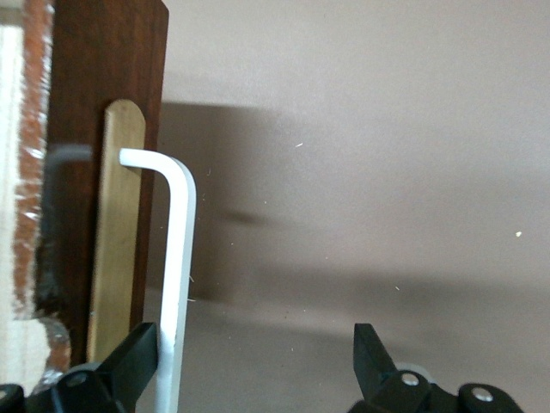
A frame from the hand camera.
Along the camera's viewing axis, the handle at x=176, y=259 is 14 cm out.
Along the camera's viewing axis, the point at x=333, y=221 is 28 cm out.
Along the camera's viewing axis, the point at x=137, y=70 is 16 cm out.
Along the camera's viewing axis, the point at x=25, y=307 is 12 cm out.
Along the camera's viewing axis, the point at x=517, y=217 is 26 cm out.
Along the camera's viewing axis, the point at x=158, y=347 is 15 cm out.
